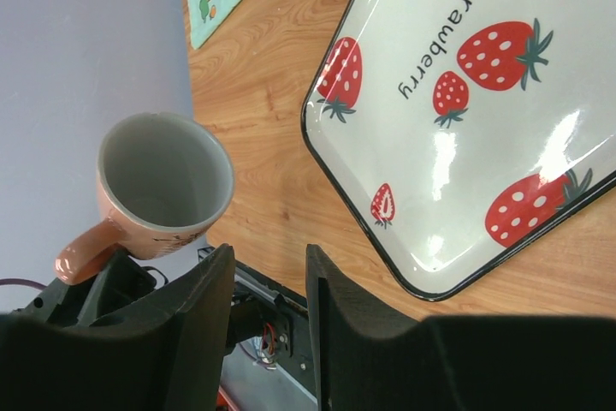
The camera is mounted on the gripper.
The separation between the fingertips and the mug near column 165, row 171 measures 5.4 in.
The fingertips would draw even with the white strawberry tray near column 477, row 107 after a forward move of 6.2 in.
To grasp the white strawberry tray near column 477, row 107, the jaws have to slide right.
